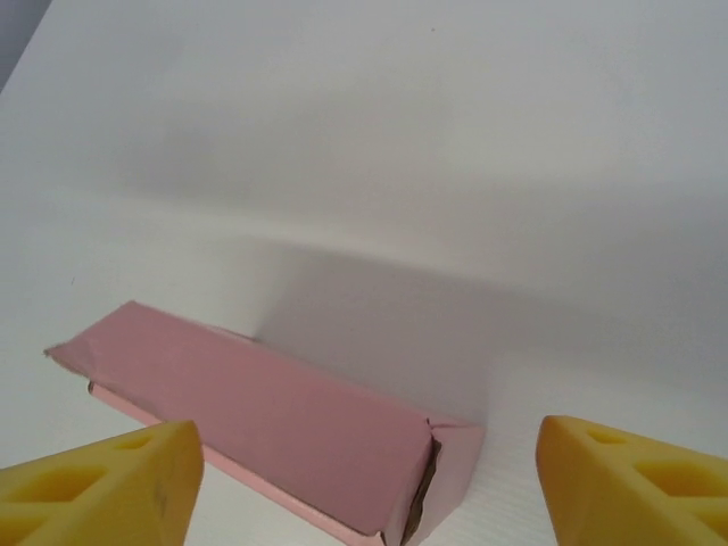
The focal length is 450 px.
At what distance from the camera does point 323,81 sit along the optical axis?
34.6cm

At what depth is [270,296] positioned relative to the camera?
0.972ft

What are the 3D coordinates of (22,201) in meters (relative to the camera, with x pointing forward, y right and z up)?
(0.445, -0.349, 0.071)

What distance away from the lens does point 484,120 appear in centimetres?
28.2

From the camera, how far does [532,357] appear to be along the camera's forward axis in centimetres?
22.6

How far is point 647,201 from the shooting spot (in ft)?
0.755

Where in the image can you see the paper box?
[262, 421]

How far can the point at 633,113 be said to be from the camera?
9.80 inches

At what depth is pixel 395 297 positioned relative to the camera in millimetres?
264

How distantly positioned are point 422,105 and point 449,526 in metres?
0.254

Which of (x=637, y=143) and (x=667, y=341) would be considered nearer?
(x=667, y=341)

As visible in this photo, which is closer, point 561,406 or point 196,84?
point 561,406

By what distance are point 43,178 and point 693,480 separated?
0.549 m

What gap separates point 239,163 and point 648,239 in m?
0.283

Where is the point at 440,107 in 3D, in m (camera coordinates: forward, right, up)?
(0.298, 0.050, 0.111)

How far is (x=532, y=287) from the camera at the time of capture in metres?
0.237

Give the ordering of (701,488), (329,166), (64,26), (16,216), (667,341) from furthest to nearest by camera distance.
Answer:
(64,26) → (16,216) → (329,166) → (667,341) → (701,488)

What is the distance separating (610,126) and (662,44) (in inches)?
2.35
